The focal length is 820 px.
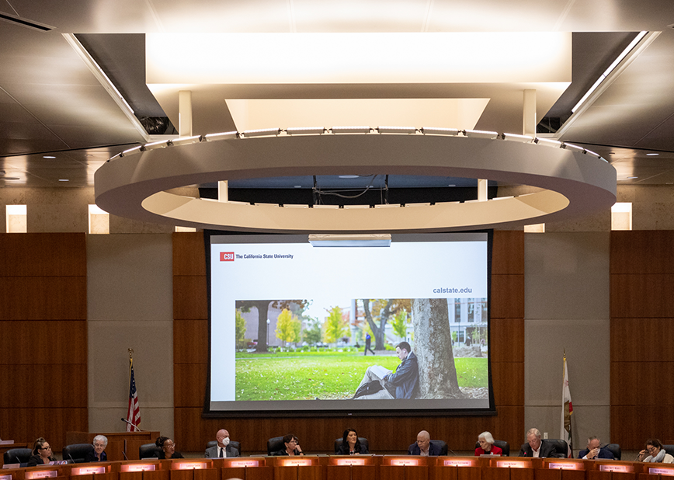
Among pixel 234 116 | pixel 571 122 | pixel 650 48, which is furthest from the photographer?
pixel 571 122

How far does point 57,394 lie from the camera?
14.3 metres

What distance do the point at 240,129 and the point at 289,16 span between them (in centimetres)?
225

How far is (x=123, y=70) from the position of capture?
8287 millimetres

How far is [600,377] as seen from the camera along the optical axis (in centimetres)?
1435

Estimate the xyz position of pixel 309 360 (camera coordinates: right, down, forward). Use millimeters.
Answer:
(-476, 2087, 14154)

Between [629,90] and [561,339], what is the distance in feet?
22.5

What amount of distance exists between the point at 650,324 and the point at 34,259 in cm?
1090

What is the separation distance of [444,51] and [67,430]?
1008 centimetres

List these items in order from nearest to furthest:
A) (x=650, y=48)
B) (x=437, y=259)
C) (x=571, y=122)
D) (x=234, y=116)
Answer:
(x=650, y=48)
(x=234, y=116)
(x=571, y=122)
(x=437, y=259)

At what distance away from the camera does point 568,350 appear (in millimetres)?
14329

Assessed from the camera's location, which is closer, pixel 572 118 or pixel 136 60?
pixel 136 60

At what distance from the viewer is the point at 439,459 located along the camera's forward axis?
9.90 m

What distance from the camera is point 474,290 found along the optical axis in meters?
14.1

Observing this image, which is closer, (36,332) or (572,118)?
(572,118)

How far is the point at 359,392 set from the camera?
14.1 meters

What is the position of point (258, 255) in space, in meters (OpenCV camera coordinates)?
(-1.35, 0.26, 14.19)

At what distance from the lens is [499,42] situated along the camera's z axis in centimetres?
766

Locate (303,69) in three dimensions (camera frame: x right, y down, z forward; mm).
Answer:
(-312, -1576, 7659)

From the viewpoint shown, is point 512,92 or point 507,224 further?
point 507,224

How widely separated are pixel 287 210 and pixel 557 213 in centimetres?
303

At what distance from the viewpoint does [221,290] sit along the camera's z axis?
561 inches

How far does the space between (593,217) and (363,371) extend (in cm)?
491
